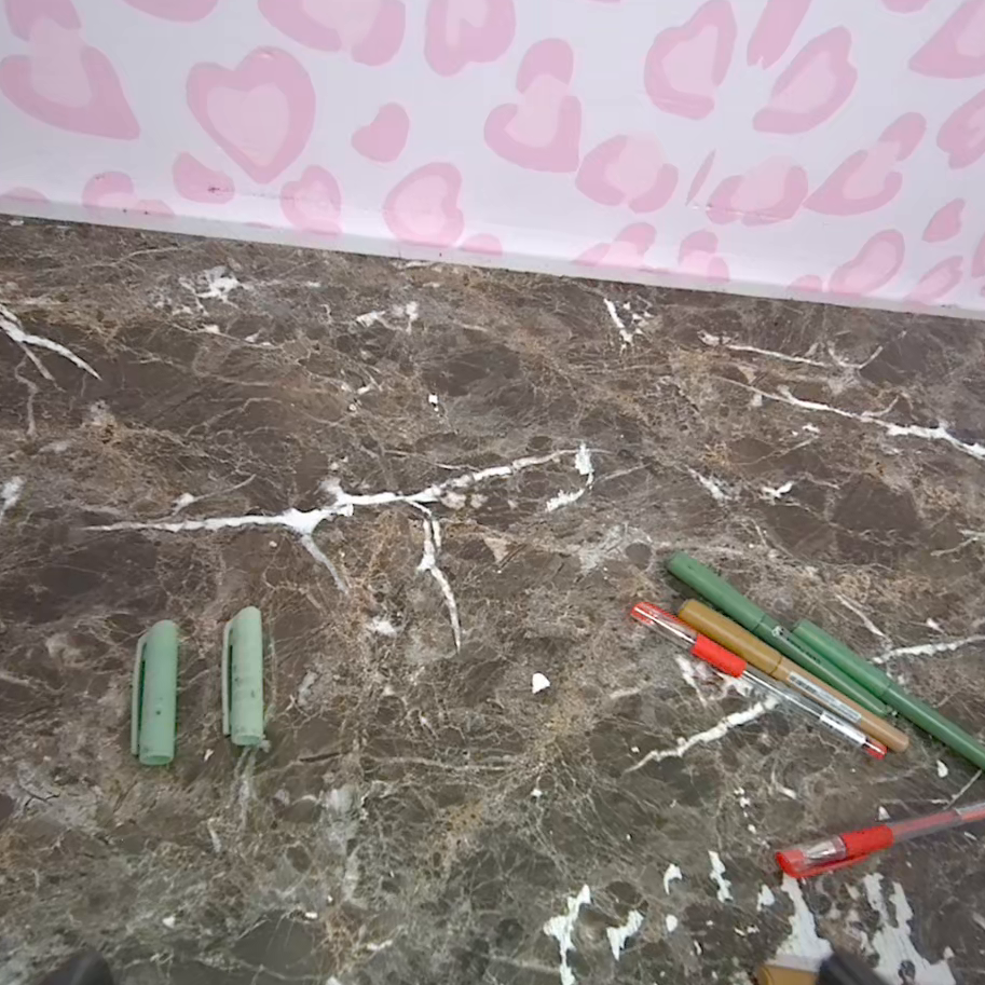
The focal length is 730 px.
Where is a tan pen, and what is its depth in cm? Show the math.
Location: (695, 614)
Edge pixels: (682, 605), (907, 746)
Size in the image = √((907 − 682)² + (746 − 605)²) = 266 px
True size ≈ 13.9 cm
Depth = focal length × true size ÷ size in the image = 730 × 13.9 ÷ 266 = 38.1 cm
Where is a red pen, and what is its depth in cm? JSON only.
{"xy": [803, 861], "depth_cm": 34.0}
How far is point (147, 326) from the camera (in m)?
0.41
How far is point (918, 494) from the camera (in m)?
0.50
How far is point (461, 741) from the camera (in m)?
0.34
